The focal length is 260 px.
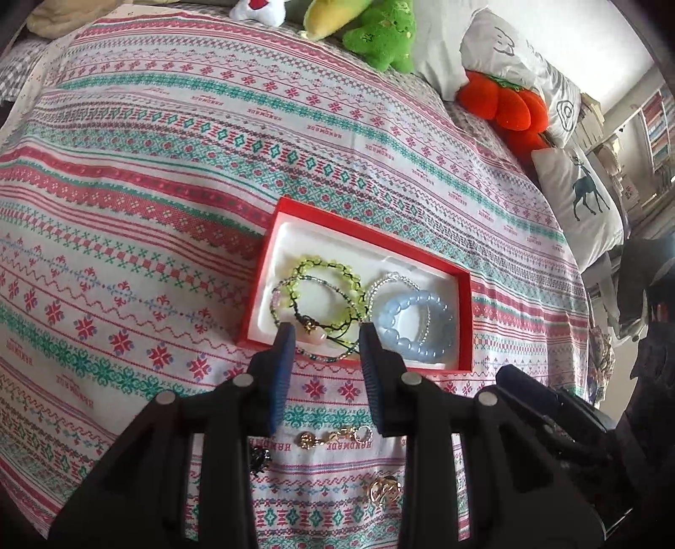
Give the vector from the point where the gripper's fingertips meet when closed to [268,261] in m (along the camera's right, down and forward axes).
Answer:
(-0.035, -0.038, 0.025)

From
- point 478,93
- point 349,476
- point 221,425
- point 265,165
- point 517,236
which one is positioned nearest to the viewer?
point 221,425

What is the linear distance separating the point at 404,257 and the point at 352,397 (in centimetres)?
11.7

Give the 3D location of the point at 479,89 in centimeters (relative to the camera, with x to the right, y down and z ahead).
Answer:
(43.0, -49.4, 50.9)

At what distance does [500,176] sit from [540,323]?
274 mm

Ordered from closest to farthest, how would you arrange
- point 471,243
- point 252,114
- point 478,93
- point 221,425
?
point 221,425
point 252,114
point 471,243
point 478,93

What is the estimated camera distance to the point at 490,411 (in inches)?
2.31

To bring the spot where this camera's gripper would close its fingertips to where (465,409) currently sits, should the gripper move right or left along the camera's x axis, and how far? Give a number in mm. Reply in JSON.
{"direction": "right", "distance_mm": 45}

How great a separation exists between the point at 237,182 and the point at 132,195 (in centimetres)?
8.8

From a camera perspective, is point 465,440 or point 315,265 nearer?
point 465,440

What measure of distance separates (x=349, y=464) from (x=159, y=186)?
0.268 metres

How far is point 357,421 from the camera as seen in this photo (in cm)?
17.6

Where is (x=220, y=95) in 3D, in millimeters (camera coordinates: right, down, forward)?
(-121, -194, 232)

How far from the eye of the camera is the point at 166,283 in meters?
0.148

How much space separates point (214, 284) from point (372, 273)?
11.4 cm

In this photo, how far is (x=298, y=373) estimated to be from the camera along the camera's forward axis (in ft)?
0.582

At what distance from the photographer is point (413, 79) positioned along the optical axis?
0.495m

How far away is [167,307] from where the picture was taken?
144 millimetres

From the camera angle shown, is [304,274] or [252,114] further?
[252,114]

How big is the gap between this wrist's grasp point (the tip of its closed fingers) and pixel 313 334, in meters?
0.026

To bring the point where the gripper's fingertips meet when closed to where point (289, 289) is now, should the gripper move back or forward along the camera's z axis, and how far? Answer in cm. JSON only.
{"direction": "forward", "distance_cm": 2.8}

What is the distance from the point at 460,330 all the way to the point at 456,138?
32.6 cm

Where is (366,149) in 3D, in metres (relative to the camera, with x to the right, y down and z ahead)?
(0.047, -0.134, 0.276)

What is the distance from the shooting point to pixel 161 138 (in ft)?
0.567

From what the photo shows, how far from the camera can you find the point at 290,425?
0.513 feet

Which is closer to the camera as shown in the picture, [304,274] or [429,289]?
[304,274]

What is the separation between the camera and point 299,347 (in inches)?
5.86
